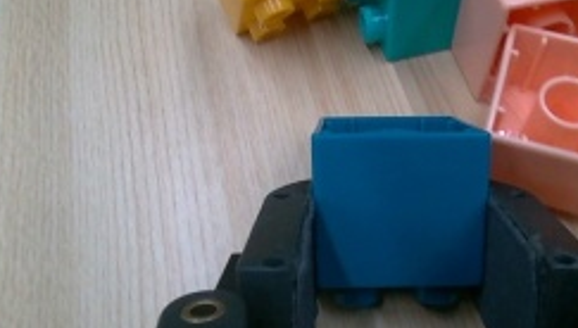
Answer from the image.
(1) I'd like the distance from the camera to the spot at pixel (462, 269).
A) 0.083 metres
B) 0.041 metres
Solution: A
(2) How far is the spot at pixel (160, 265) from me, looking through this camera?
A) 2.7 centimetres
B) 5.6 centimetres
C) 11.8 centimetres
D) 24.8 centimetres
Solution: C
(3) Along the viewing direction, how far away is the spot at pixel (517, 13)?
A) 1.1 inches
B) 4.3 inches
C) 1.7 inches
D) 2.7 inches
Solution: B
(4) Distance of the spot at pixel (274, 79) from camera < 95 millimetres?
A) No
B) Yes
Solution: A
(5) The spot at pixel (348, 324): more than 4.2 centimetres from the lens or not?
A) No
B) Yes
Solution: B
